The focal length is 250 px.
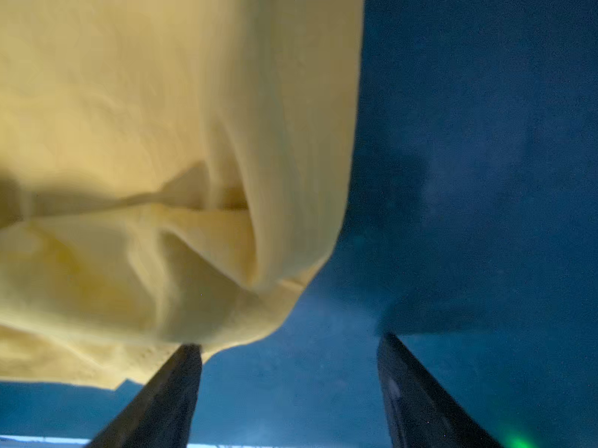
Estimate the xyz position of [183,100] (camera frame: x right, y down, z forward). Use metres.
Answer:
(-0.028, -0.028, 0.057)

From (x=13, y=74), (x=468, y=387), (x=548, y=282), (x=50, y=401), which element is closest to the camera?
(x=13, y=74)

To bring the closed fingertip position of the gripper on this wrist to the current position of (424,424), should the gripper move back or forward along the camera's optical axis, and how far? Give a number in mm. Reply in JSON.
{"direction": "back", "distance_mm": 27}

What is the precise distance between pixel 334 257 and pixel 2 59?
10.1cm

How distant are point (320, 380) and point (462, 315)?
0.220ft

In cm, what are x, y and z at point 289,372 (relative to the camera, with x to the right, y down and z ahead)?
(-0.5, 6.5, 12.1)

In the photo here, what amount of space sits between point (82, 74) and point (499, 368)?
164 millimetres

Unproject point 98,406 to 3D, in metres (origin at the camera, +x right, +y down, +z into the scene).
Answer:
(-0.130, 0.110, 0.158)

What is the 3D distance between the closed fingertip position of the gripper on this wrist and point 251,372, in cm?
3.8

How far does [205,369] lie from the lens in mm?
127

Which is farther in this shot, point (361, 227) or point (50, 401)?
point (50, 401)

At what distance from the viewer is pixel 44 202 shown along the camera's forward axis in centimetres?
6.9

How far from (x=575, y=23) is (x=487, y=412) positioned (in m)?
0.138

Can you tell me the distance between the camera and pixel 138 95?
5.7 centimetres

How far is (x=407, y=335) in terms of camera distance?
0.102 metres

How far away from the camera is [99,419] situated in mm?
168

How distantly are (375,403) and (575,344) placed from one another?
0.258 ft

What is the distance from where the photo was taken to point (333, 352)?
0.111 m

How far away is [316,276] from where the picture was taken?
91 mm

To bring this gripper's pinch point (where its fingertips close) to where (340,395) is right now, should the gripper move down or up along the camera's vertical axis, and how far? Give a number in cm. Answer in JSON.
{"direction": "down", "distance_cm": 3.1}

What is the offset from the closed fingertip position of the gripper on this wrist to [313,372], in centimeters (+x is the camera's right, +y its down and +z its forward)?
(1.4, 1.8, 2.3)

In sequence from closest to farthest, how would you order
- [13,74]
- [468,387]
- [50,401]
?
1. [13,74]
2. [468,387]
3. [50,401]

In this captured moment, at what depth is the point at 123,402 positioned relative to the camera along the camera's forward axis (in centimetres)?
15.3

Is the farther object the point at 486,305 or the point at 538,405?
the point at 538,405

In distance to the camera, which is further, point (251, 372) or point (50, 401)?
point (50, 401)

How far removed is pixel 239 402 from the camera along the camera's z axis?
139mm
